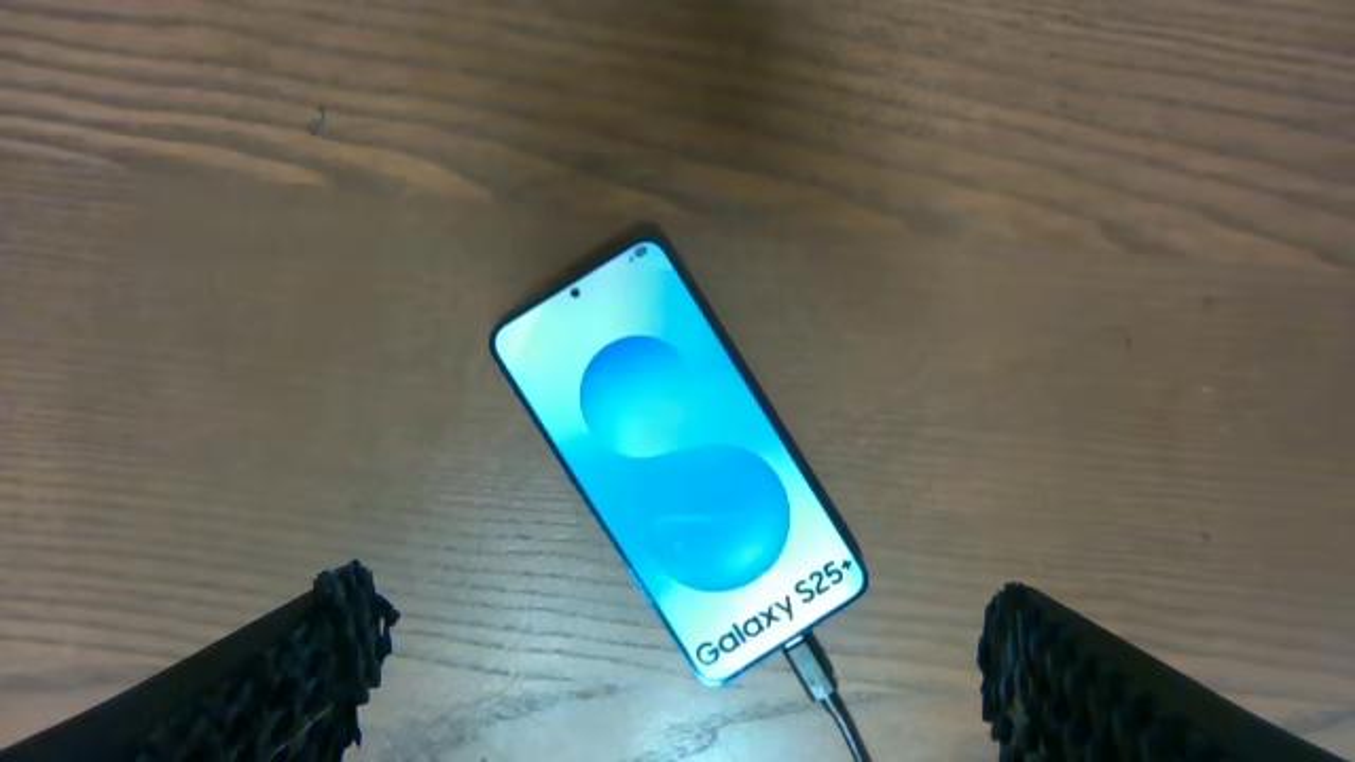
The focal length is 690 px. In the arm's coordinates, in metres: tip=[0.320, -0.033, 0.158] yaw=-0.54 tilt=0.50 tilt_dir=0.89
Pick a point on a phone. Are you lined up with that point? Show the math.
Phone: pixel (678, 481)
Spot straight below the gripper: (645, 491)
Error right in the image ≈ 0.013 m
Error up in the image ≈ 0.004 m
Image right, in the arm's axes = (cos(yaw), sin(yaw)) = (cos(-0.54), sin(-0.54)) = (0.858, -0.514)
Image up, in the arm's axes = (-sin(yaw), cos(yaw)) = (0.514, 0.858)
Move = error right * image right + error up * image up = 0.013 * (0.858, -0.514) + 0.004 * (0.514, 0.858) = (0.013, -0.003) m
New position = tip + move = (0.320, -0.033) + (0.013, -0.003) = (0.333, -0.036) m
Distance to move = sqrt(0.013^2 + (-0.003)^2) = 0.013 m
Lined up (within 0.02 m)? 0.013 < 0.02, so yes
